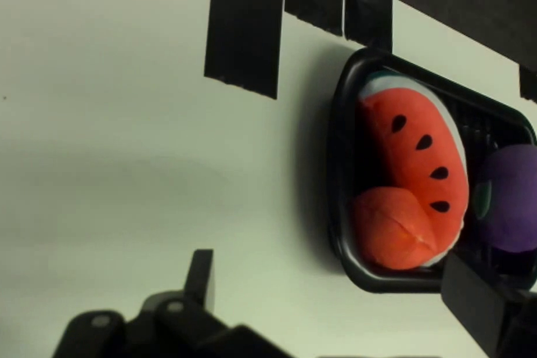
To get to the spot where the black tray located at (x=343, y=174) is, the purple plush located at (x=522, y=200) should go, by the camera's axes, 15 cm left, 1 cm up and 7 cm back.
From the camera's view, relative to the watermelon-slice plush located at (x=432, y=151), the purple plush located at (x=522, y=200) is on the right.
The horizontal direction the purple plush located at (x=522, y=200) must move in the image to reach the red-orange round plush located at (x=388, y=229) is left.
